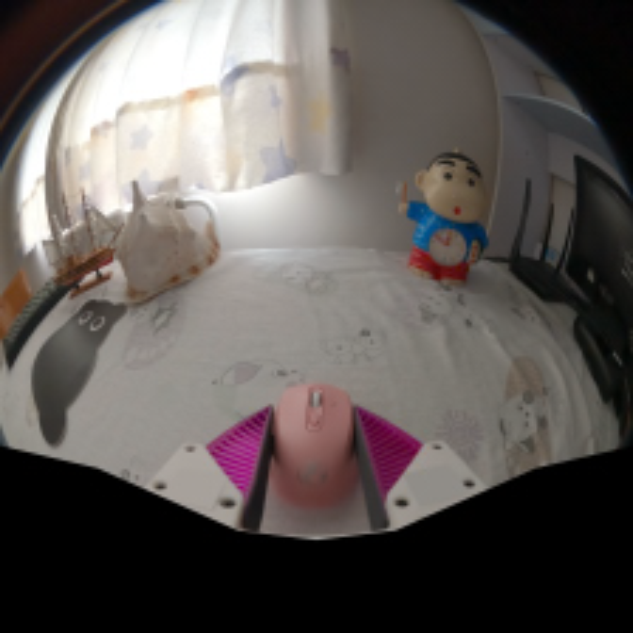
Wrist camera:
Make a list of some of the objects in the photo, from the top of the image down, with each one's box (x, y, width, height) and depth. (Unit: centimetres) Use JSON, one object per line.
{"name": "cartoon boy figurine clock", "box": [398, 150, 91, 135], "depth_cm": 33.8}
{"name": "large white seashell", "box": [116, 181, 104, 121], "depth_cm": 31.4}

